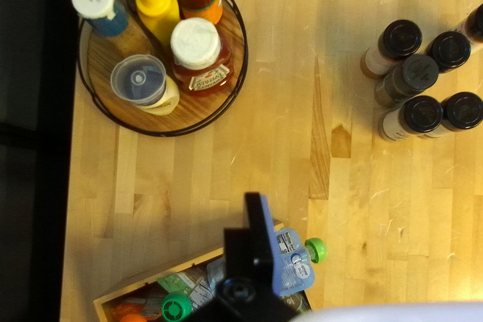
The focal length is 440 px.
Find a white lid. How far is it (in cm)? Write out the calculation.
Pixel: (196, 37)
Opposite edges: (188, 19), (203, 68)
Span in the image = √((203 − 188)² + (68 − 19)²) = 51 px
True span ≈ 5.3 cm
Distance from the camera = focal length × true span ÷ span in the image = 440 × 5.3 ÷ 51 = 45.7 cm
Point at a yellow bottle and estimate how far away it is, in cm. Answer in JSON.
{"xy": [157, 3], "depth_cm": 48.2}
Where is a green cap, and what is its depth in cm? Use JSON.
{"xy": [176, 305], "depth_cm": 47.8}
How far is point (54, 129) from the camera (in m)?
0.903
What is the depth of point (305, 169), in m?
0.632
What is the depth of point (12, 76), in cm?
78.9
